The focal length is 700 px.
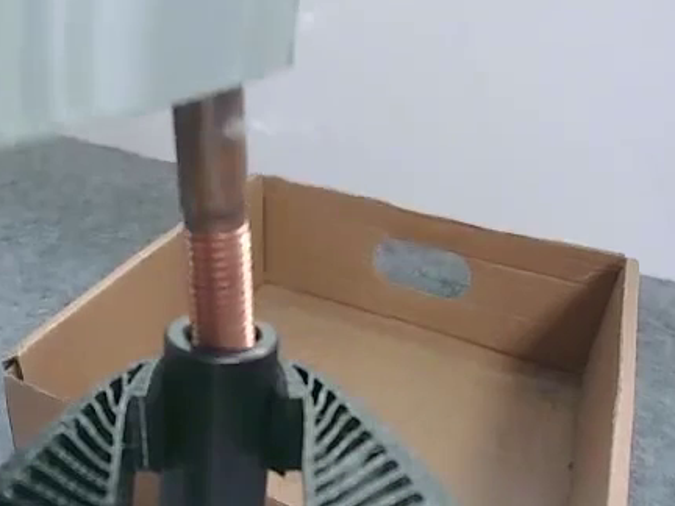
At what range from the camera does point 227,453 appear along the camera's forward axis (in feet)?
0.373

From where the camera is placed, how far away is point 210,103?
0.095 m

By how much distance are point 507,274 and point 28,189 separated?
331mm

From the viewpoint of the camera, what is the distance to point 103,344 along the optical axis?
0.886 feet

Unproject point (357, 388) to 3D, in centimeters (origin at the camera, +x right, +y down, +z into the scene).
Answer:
(0.9, 6.3, 33.2)

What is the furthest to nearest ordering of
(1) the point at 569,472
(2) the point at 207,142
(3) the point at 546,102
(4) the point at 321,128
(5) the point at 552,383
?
(4) the point at 321,128 → (3) the point at 546,102 → (5) the point at 552,383 → (1) the point at 569,472 → (2) the point at 207,142

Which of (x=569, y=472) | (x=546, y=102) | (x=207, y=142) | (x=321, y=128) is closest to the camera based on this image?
(x=207, y=142)

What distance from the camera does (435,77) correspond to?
0.444 metres

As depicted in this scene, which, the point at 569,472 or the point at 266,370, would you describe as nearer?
the point at 266,370

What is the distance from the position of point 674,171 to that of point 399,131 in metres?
0.165

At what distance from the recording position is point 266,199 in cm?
38.6

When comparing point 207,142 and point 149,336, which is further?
point 149,336

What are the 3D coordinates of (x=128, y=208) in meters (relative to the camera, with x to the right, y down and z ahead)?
(-0.141, -0.030, 0.472)

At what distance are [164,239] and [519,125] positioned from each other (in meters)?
0.243

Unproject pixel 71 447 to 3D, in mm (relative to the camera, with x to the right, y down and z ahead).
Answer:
(-37, 27, 97)

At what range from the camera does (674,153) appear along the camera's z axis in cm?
41.6

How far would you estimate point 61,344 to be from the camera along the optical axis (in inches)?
9.65

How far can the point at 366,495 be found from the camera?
91 millimetres

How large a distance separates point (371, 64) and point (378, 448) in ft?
1.266

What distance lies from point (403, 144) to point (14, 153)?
0.980ft

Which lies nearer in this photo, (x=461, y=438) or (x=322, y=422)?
(x=322, y=422)

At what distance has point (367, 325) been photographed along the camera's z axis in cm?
37.9

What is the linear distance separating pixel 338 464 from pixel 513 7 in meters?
0.370
